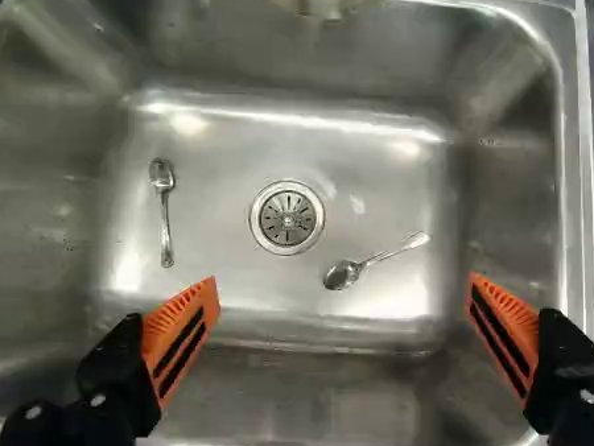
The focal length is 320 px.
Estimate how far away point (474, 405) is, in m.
0.306
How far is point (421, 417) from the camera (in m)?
0.297
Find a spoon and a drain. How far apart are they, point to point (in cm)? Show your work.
Spoon: at (343, 273), depth ~ 47.7 cm
Drain: at (288, 214), depth ~ 48.9 cm
Difference in the image plane ~ 12.4 cm
Depth difference = 48.9 - 47.7 = 1.2 cm
Straight-line distance = sqrt(difference in the image plane**2 + depth difference**2) = sqrt(12.4**2 + 1.2**2) = 12.5 cm
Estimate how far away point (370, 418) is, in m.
0.291
